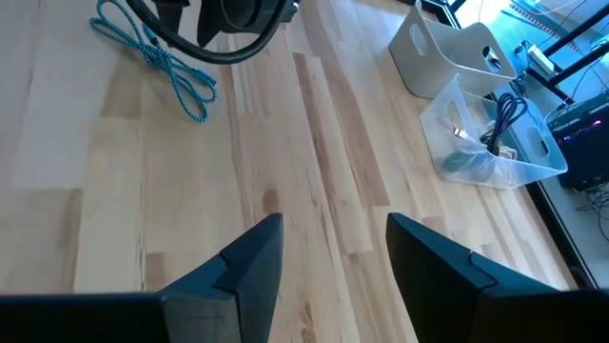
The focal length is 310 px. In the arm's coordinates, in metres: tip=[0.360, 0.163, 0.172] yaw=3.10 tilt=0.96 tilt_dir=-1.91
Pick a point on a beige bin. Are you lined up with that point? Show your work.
Beige bin: at (436, 50)
Where the gripper would land if lowered straight down: (238, 299)
Error right in the picture ≈ 0.230 m
Error up in the picture ≈ 0.341 m
Picture right, in the arm's axes = (cos(yaw), sin(yaw)) = (cos(3.10), sin(3.10)) = (-0.999, 0.042)
Picture up, in the arm's axes = (-sin(yaw), cos(yaw)) = (-0.042, -0.999)
Move = error right × picture right + error up × picture up = 0.230 × (-0.999, 0.042) + 0.341 × (-0.042, -0.999) = (-0.244, -0.331) m
Goal = tip + move = (0.360, 0.163) + (-0.244, -0.331) = (0.116, -0.168) m
Length of the move = √((-0.244)² + (-0.331)²) = 0.411 m
Lined up (within 0.02 m)? 0.411 ≥ 0.02, so no
